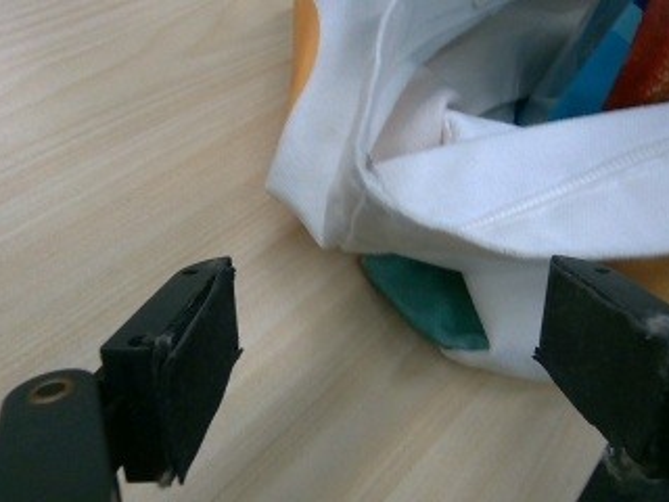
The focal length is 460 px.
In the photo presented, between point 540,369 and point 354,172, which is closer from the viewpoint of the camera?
point 354,172

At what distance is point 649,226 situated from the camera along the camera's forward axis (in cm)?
10.9

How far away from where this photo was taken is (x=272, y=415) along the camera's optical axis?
0.143m

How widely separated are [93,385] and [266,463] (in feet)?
0.280

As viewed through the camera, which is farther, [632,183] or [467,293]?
[467,293]

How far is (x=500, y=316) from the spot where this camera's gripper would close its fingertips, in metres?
0.049

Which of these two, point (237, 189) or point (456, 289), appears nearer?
point (456, 289)

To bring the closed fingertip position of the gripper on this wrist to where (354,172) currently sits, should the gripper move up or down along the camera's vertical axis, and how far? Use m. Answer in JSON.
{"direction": "up", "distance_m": 0.026}

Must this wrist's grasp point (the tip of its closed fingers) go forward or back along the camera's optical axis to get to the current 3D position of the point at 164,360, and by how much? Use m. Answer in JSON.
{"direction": "back", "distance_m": 0.046}

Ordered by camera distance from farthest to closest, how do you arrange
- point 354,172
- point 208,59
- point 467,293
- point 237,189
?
1. point 208,59
2. point 237,189
3. point 467,293
4. point 354,172

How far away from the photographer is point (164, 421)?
66 mm

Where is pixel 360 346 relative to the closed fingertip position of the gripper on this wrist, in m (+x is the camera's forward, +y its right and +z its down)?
(0.046, -0.006, 0.026)

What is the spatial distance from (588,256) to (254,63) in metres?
0.186

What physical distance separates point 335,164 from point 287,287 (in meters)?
0.051

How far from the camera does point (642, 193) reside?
11.6 centimetres

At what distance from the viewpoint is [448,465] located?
0.142m

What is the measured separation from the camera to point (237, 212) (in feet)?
0.594

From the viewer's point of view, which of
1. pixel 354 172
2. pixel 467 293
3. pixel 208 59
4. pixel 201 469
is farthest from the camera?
pixel 208 59

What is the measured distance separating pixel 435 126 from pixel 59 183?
144 mm

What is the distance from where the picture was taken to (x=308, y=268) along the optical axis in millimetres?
173

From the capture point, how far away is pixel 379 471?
5.47 inches

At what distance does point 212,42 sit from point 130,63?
1.64 inches

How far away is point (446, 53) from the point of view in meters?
0.186

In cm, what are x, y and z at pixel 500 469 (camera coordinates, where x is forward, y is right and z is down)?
(14.4, 5.4, 7.1)

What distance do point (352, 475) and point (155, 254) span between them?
101 mm

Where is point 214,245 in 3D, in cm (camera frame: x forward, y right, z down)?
(17.2, -4.5, -0.2)

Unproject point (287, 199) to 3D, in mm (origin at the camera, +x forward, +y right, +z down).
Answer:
(146, -15, -16)
